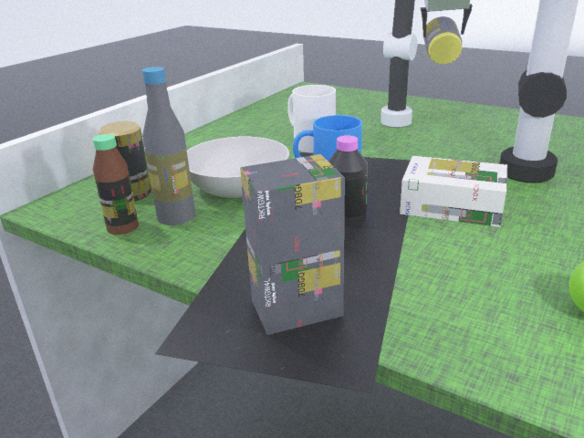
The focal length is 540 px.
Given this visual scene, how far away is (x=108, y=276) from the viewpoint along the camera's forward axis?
1114 millimetres

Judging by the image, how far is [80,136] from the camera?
981mm

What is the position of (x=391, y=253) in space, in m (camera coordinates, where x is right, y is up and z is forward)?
(0.138, -0.047, 0.741)

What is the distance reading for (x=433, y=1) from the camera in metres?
1.300

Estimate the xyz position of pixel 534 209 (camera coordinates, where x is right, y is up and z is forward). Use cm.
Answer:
(37.8, 1.5, 83.6)

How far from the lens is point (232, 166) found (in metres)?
0.993

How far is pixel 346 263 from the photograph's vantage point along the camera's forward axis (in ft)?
2.372

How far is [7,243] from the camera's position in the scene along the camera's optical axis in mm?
909

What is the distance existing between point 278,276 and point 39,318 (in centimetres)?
63.1

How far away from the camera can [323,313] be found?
613 mm

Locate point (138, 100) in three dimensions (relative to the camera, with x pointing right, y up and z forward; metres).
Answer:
(-0.305, 0.234, 1.076)

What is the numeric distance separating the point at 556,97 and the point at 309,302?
0.549 m

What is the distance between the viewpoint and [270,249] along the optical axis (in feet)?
1.809

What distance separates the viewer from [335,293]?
606 mm

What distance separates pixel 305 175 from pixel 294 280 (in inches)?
4.53

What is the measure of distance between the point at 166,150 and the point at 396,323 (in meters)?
0.405

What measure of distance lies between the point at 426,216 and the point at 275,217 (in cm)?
36.4
